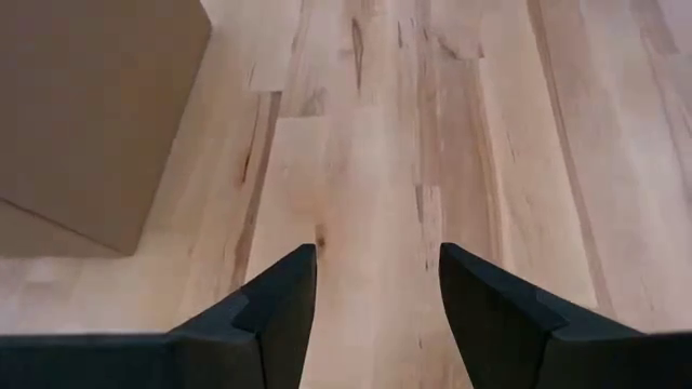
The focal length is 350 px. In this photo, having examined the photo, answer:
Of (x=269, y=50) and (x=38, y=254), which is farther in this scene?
(x=269, y=50)

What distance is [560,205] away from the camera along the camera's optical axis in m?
0.241

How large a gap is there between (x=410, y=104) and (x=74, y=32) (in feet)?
0.752

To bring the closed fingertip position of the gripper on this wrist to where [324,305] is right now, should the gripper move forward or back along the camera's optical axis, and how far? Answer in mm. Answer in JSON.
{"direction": "forward", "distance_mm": 121}

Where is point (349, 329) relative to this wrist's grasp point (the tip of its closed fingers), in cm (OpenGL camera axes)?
(-1.0, -6.4, -11.3)

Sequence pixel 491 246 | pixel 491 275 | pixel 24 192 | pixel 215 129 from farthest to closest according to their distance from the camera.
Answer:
pixel 215 129, pixel 491 246, pixel 24 192, pixel 491 275

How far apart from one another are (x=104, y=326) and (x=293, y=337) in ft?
0.775

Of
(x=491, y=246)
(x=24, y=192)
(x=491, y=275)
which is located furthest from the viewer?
(x=491, y=246)

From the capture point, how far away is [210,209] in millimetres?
273

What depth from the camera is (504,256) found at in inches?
9.08

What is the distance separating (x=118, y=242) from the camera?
240mm

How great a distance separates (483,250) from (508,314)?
0.177 m

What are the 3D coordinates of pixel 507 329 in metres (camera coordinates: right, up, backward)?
(0.031, -0.025, -0.068)

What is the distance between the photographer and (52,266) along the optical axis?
26.6 cm

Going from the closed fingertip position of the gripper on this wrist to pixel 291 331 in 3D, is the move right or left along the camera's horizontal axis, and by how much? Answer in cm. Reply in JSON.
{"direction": "left", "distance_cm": 2.2}

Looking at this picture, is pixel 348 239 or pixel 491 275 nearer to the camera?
pixel 491 275

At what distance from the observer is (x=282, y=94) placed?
0.315m

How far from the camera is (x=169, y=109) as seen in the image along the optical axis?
291 mm

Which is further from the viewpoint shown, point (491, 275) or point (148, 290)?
point (148, 290)

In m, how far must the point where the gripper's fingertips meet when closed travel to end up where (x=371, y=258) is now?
0.133

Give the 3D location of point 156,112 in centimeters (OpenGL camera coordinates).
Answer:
(-15.1, 6.8, -27.2)

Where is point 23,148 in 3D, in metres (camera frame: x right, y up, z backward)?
(-0.162, 0.025, -0.172)

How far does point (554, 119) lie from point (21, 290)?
1.400 ft

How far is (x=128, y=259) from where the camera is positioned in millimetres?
261

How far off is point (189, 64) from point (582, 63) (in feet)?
1.133

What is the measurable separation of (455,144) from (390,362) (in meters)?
0.164

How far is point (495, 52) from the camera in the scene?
308 mm
